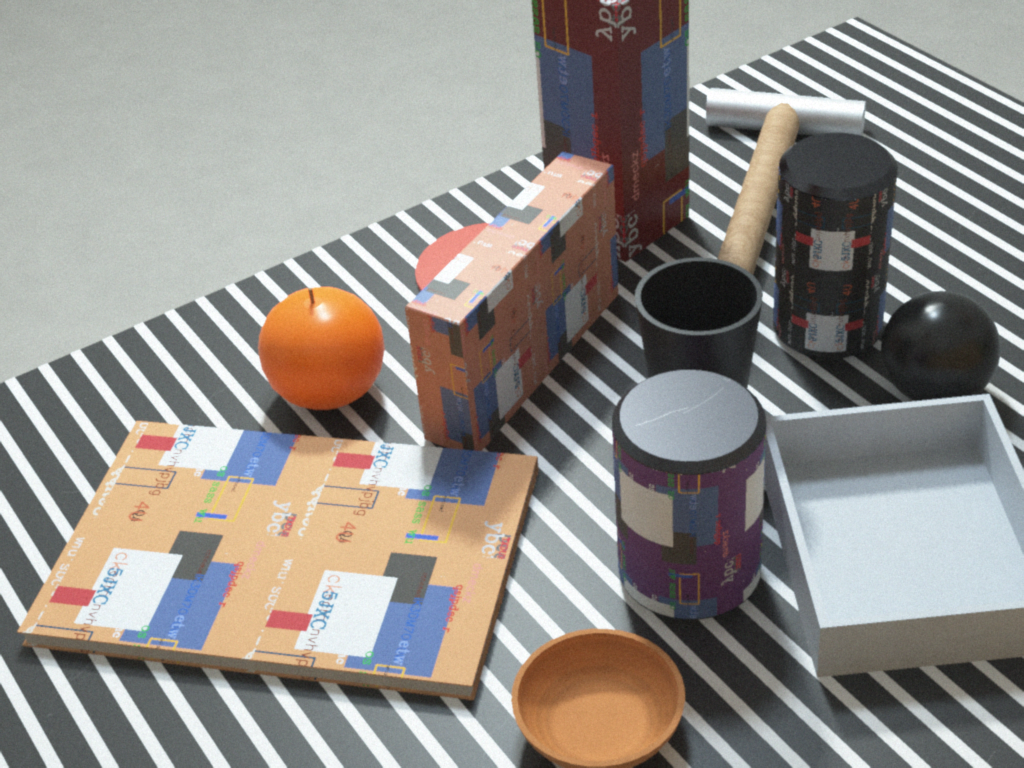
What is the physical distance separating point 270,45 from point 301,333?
2.220m

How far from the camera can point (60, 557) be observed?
87.5 cm

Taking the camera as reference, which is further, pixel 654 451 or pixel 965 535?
pixel 965 535

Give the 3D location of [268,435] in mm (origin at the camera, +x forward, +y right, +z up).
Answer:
(939, -141, -30)

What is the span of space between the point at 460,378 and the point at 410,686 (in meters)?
0.178

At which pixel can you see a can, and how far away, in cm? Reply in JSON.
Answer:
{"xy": [833, 244], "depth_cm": 91.1}

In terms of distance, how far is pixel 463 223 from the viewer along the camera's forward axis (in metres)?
1.108

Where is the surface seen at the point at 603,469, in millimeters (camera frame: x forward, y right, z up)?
(913, 51, -48)

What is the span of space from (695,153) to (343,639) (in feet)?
1.624

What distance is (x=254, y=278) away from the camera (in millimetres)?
1077

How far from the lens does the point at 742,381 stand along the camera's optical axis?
2.903 feet

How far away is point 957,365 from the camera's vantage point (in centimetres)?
88.8

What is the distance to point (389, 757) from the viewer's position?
772 mm

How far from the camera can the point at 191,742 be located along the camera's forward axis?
0.788 metres

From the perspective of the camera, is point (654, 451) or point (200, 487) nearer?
point (654, 451)

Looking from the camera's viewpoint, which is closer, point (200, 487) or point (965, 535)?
point (965, 535)

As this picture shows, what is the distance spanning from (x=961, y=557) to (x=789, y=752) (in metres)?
0.154

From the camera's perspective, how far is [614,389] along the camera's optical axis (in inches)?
37.96
